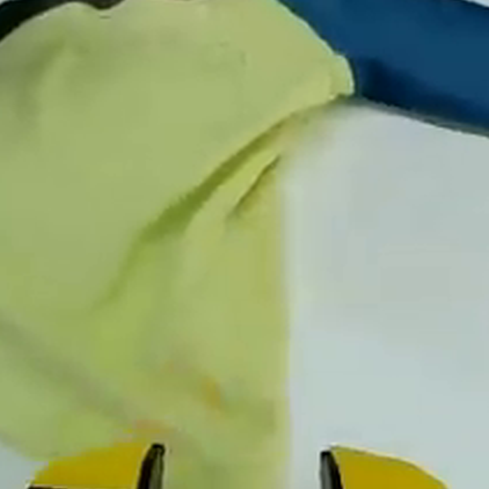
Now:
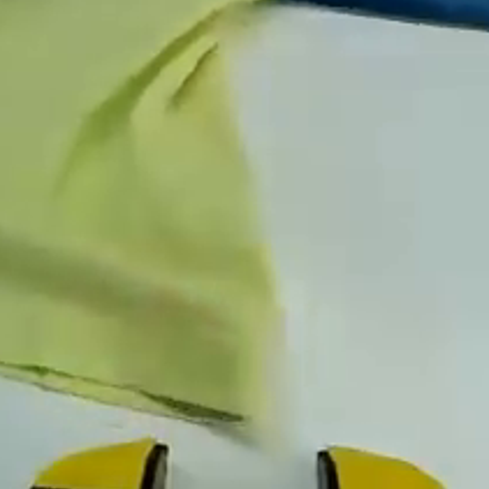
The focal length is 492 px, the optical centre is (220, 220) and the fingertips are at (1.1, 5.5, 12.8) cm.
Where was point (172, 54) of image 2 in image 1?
[232, 167]
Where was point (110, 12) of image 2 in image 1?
[180, 104]
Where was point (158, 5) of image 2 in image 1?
[230, 98]
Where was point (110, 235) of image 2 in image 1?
[147, 359]
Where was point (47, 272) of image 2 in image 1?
[85, 381]
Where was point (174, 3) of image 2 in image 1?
[245, 100]
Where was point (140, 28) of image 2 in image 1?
[208, 125]
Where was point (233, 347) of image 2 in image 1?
out of view
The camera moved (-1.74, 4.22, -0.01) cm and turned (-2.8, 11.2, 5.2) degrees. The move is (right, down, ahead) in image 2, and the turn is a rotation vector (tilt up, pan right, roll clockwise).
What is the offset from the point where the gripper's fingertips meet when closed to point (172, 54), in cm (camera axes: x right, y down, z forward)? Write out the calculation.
Match in image 1: (232, 167)
Lens distortion: small
Corrected for the turn = (232, 167) rotated by (2.8, -11.2, -5.2) degrees = (129, 145)
Shift in y = 145 - 54 = 91 px
Pixels from centre = 145 - 220 = -75 px
Depth = (focal length * move down - pixels from centre * move ahead) / shift = (492 * 4.22 - (-75) * (-0.01)) / 91 = (2076.24 - 0.75) / 91 = 2075.49 / 91 = 22.8 cm
Right of the camera: about -2.3 cm
Down from the camera: about -8.1 cm
From the fingertips = (right, down, depth) - fingertips = (-2.3, -8.1, 22.8) - (1.1, 5.5, 12.8) = (-3.4, -13.6, 10.0) cm
Is that point where the fingertips would close? no
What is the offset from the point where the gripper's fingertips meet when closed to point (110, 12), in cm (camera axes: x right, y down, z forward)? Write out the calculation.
Match in image 1: (180, 104)
Lens distortion: too large to triangulate
Depth: about 25.6 cm
Right of the camera: about -6.3 cm
Down from the camera: about -11.8 cm
From the fingertips = (right, down, depth) - fingertips = (-6.3, -11.8, 25.6) - (1.1, 5.5, 12.8) = (-7.4, -17.3, 12.8) cm
Is that point where the fingertips would close? no
